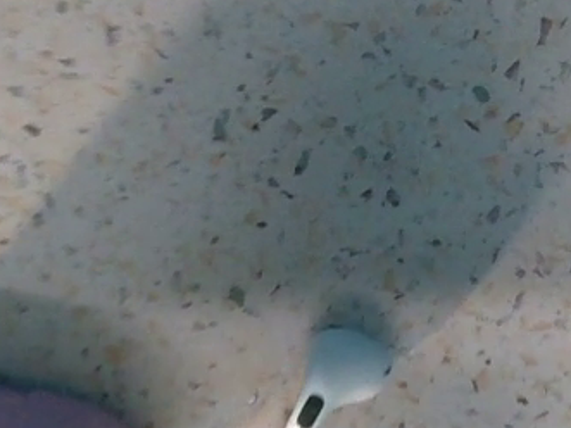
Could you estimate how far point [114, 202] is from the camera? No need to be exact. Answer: Approximately 5 inches
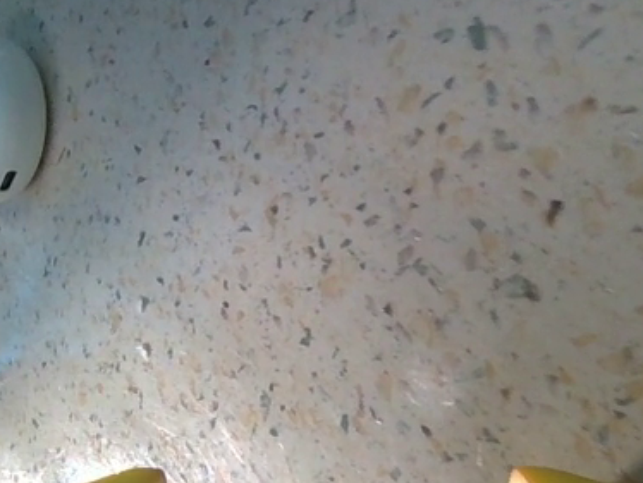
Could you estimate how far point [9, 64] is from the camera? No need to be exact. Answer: Approximately 7 inches
